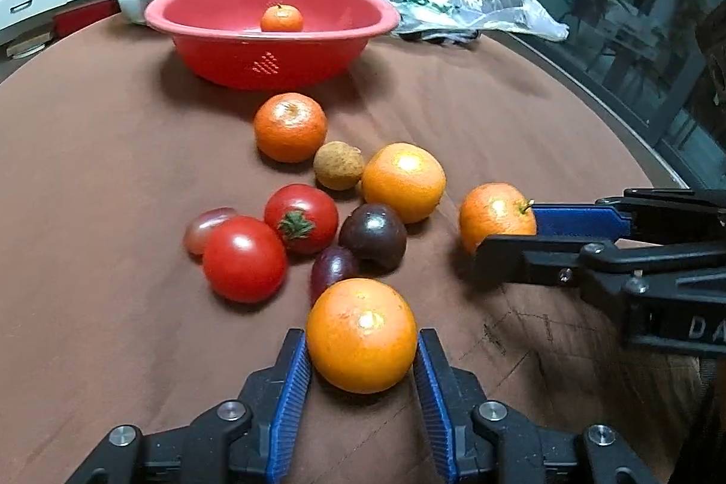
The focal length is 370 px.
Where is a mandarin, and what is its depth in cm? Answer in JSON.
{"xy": [290, 127], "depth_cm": 19.8}
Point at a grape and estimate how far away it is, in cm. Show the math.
Pixel: (333, 267)
Endpoints: (309, 282), (353, 256)
Span in pixels = √((353 − 309)² + (282 − 256)²) = 51 px
Actual span ≈ 2.2 cm
Distance from the camera = focal length × actual span / span in pixels = 370 × 2.2 / 51 = 16.0 cm
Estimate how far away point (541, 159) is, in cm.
28.4
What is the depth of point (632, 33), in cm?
179.5
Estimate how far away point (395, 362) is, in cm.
11.3
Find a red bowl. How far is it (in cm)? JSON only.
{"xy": [229, 54], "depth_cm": 21.5}
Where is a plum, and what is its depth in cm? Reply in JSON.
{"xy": [373, 235], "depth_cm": 16.7}
